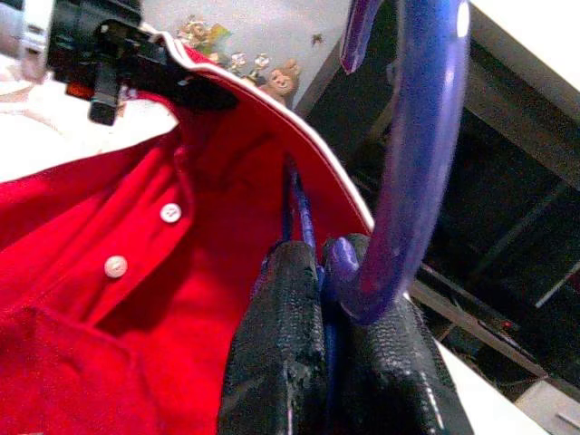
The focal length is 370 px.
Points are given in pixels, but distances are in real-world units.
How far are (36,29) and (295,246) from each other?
21.9 centimetres

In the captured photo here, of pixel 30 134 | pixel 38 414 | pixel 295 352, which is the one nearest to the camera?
pixel 295 352

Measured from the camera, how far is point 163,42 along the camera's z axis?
0.232 meters

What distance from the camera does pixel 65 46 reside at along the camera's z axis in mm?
214

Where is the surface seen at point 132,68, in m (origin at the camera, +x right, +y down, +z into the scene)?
(-0.099, -0.092, 0.230)

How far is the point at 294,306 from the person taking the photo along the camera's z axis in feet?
0.205

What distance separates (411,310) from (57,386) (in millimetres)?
196

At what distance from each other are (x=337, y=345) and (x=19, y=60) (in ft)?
0.810

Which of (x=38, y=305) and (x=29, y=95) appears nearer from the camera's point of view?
(x=38, y=305)

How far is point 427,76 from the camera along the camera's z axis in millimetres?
69

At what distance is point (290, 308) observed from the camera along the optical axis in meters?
0.062

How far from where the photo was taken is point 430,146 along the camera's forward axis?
0.228 feet

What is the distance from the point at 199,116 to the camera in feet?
0.807

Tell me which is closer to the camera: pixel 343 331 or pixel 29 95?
pixel 343 331

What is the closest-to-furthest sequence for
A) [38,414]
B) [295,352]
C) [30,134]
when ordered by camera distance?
[295,352]
[38,414]
[30,134]

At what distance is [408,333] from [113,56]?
242mm

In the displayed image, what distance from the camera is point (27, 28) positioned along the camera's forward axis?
20.3cm

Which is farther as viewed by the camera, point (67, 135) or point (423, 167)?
point (67, 135)

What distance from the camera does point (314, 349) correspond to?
0.188 ft

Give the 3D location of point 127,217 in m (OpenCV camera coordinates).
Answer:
(-0.099, 0.002, 0.224)

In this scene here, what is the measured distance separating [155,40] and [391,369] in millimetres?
243

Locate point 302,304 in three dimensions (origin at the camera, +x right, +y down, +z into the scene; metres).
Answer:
(0.002, 0.015, 0.063)

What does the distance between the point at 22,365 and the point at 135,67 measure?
0.178 meters
